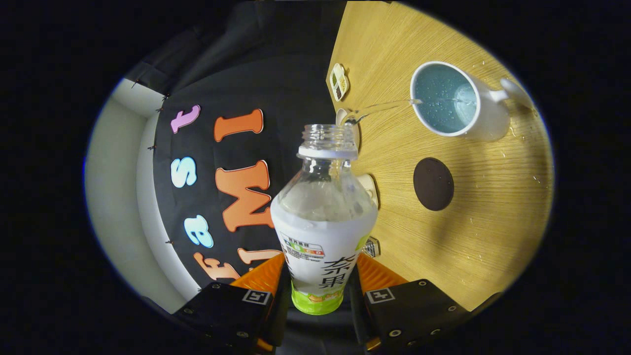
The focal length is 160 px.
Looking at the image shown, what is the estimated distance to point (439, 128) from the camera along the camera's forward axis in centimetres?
10.9

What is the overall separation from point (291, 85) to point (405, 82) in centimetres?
66.6

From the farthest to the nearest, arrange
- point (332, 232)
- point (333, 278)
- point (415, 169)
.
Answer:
point (415, 169), point (333, 278), point (332, 232)

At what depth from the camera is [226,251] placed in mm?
702

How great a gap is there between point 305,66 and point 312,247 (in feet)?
3.338

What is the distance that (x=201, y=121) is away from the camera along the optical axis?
2.215 ft

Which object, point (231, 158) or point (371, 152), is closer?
point (371, 152)

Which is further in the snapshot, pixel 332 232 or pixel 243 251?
pixel 243 251

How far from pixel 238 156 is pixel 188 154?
0.353 meters

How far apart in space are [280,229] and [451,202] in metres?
0.270

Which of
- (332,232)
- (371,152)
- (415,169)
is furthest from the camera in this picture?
(371,152)

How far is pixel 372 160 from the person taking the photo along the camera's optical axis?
0.444 meters

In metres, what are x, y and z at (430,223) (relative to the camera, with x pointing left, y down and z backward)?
(-0.214, 0.088, -0.253)

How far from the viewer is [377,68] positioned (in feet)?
0.971

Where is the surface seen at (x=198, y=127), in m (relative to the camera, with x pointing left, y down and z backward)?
(0.689, -0.365, -0.675)

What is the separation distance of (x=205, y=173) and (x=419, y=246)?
928 millimetres

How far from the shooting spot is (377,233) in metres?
0.454

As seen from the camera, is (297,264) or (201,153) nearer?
(297,264)

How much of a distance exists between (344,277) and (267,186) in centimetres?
65.8

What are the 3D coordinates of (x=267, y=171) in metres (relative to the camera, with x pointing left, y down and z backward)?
(0.237, -0.065, -0.702)

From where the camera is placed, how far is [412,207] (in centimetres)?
30.3

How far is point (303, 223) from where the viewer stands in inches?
2.85

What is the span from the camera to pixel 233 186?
2.271ft
